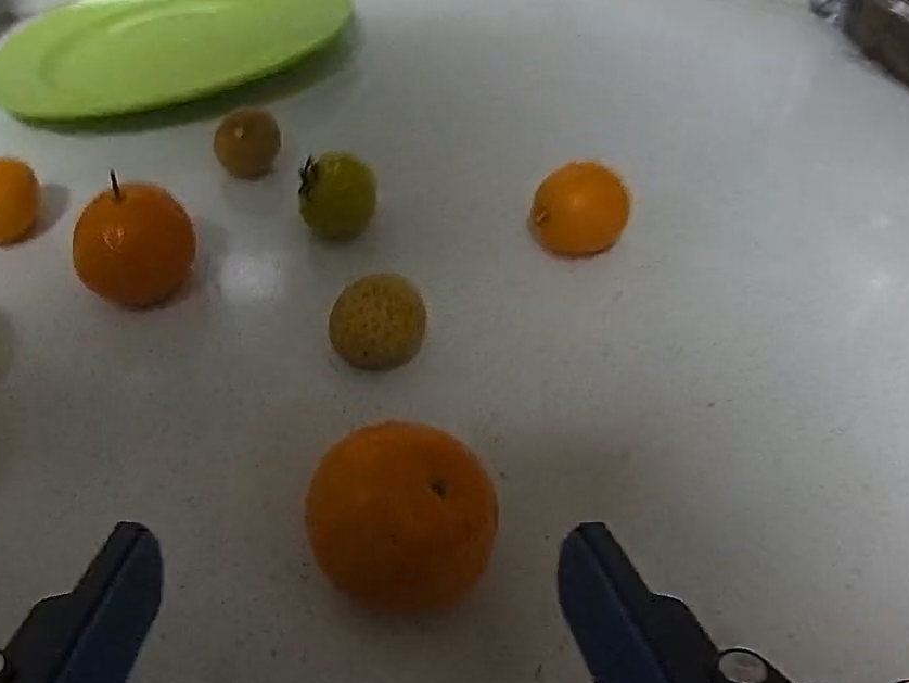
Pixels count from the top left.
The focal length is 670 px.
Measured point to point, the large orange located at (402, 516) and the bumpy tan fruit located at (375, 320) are 3 inches apart.
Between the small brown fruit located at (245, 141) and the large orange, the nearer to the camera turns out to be the large orange.
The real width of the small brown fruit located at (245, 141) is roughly 1 inch.
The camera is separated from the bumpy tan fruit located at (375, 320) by 7 inches.
